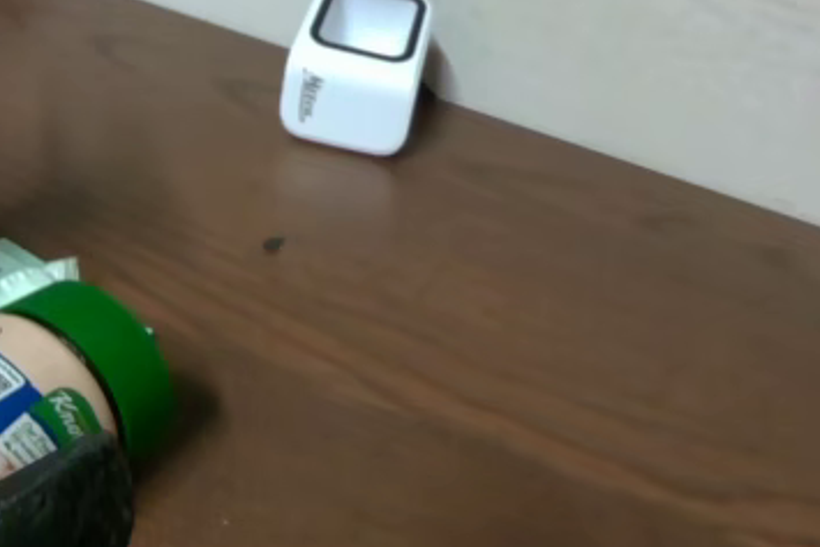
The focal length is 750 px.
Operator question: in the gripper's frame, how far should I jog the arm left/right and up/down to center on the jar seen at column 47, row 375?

The alignment correction needed for the jar seen at column 47, row 375 in the gripper's frame is 13.3 cm left and 6.3 cm down.

